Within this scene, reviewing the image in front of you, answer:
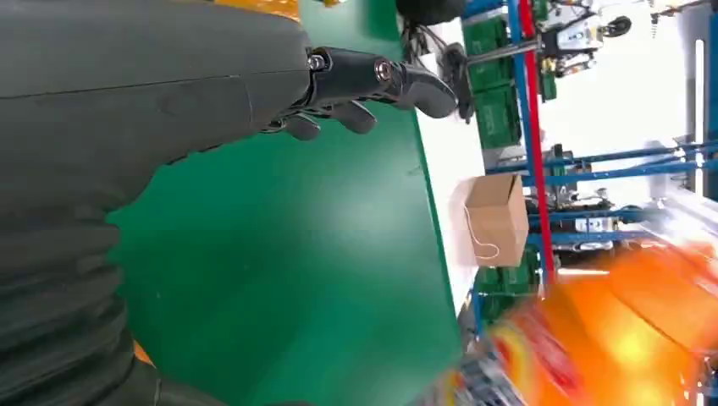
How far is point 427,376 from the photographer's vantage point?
0.661 meters

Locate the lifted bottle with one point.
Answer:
(627,338)
